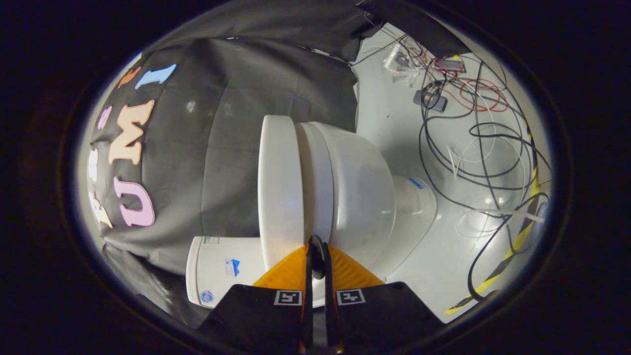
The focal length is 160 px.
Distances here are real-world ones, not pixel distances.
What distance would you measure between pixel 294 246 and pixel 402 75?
0.689 meters

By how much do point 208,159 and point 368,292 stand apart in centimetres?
70.9

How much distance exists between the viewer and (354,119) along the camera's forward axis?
0.758 meters

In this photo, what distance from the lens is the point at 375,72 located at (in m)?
0.575

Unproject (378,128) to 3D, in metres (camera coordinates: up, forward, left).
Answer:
(0.253, 0.581, -0.234)

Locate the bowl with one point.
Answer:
[362, 192]

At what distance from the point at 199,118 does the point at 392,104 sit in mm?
794

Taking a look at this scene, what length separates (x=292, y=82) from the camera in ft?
2.050

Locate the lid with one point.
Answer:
(280, 187)

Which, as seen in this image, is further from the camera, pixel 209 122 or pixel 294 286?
pixel 209 122

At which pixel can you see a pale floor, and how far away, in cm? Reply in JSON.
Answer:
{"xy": [434, 261], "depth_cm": 29.9}

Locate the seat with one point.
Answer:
(315,182)

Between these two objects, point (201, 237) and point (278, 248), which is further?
point (201, 237)

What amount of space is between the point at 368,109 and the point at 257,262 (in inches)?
31.38

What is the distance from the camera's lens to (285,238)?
0.124 metres

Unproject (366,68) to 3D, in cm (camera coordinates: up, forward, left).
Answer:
(73.1, 63.8, -25.5)

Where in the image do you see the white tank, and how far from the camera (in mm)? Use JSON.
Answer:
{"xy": [222, 270], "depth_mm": 318}

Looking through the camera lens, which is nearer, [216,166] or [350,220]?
[350,220]

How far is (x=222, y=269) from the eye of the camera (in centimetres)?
32.2

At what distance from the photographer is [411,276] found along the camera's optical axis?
0.343 meters

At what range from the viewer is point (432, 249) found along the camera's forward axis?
12.49 inches

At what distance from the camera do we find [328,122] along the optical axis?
71.9 cm
